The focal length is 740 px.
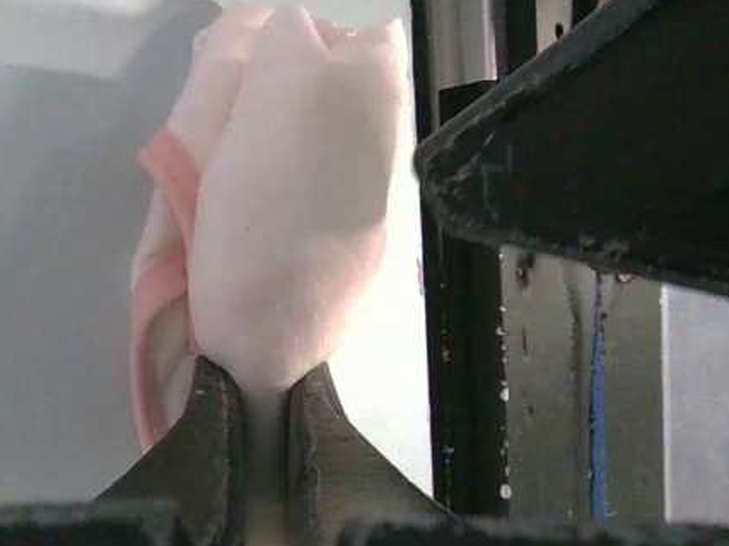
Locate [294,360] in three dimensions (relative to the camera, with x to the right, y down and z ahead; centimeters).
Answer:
(-1.2, 1.5, 12.4)

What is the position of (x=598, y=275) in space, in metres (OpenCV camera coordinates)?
(0.085, 0.001, 0.282)

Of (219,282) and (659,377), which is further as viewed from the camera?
(659,377)

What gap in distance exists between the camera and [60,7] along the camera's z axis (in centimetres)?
13.1

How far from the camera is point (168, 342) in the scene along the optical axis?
0.475 ft

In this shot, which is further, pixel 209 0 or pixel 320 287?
pixel 209 0

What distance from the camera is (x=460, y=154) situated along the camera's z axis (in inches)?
3.73

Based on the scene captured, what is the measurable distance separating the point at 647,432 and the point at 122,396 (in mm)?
244

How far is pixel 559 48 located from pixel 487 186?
1.8cm

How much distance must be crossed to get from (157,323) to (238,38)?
0.057m

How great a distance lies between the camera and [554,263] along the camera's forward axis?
26.2cm

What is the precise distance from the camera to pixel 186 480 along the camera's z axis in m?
0.083

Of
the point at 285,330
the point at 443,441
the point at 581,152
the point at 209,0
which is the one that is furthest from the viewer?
the point at 443,441

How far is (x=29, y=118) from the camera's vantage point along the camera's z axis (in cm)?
12.7

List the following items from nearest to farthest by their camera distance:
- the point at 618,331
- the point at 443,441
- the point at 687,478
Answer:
the point at 443,441, the point at 618,331, the point at 687,478

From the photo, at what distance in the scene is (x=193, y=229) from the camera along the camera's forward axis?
0.129 meters

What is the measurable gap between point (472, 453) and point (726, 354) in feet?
0.690

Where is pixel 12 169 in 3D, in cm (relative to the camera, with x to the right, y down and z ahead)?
(-6.3, -1.8, 12.5)

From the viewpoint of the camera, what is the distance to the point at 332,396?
0.390ft

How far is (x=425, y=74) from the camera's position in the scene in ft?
0.775

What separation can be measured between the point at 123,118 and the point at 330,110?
1.79 inches

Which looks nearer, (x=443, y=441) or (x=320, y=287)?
(x=320, y=287)

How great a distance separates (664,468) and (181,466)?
0.292 m
